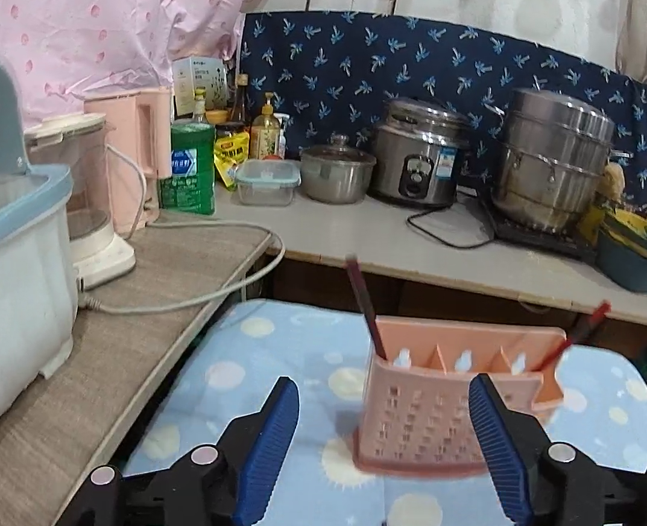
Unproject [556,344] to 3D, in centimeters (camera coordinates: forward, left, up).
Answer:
(29.8, -22.0, -7.7)

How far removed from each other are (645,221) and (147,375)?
3.535 ft

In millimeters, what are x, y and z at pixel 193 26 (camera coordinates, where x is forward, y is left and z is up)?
(825, 380, 641)

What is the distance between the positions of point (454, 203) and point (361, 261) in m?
0.52

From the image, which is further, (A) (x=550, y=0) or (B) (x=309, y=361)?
(A) (x=550, y=0)

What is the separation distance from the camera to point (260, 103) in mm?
1031

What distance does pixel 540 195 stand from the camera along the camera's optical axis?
0.71 metres

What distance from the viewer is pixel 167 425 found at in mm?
345

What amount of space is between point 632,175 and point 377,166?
32.07 inches

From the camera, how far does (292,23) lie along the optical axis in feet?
3.27

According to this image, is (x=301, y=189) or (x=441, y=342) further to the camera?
(x=301, y=189)

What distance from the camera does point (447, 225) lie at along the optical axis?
840 millimetres

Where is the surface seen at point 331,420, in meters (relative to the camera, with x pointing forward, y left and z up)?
(0.373, -0.005, -0.168)

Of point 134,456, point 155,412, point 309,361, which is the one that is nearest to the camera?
point 134,456

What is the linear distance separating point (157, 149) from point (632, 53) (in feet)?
4.65

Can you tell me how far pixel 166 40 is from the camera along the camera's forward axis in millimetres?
764

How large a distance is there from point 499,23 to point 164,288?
1211 mm

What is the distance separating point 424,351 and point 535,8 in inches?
48.56

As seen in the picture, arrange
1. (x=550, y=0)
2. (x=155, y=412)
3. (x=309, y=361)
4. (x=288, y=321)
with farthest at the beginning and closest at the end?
(x=550, y=0) > (x=288, y=321) > (x=309, y=361) > (x=155, y=412)

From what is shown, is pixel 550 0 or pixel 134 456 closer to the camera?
pixel 134 456

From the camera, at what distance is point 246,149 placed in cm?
95.4

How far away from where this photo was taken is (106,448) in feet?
0.82

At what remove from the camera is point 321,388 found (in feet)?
1.36
